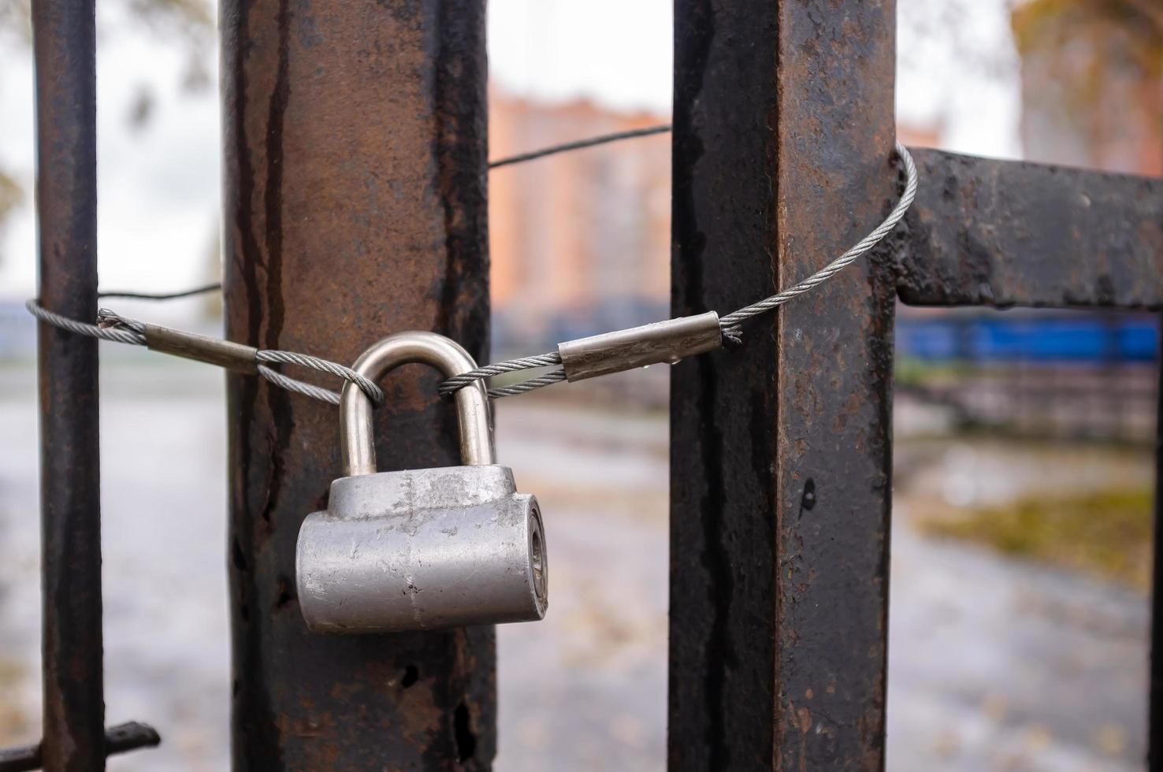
distance between the padlock at (421,523) and the padlock shackle at (388,361) ... 0.061 m.
shallower of the padlock shackle at (388,361) and point (1112,254) ... The padlock shackle at (388,361).
spatial distance point (759,471) to point (467,5) ... 0.199 m.
the padlock at (421,523) observed depth ... 0.443 m.
